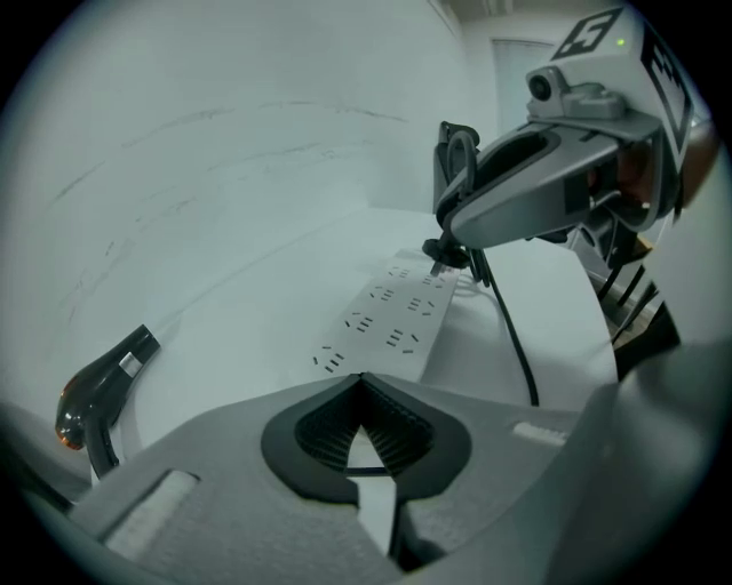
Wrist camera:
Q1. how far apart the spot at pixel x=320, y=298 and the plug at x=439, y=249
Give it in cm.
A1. 16.3

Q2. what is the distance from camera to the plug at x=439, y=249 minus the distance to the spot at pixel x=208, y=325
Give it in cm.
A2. -9.8

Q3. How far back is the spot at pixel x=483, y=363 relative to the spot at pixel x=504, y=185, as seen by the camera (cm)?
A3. 7.1

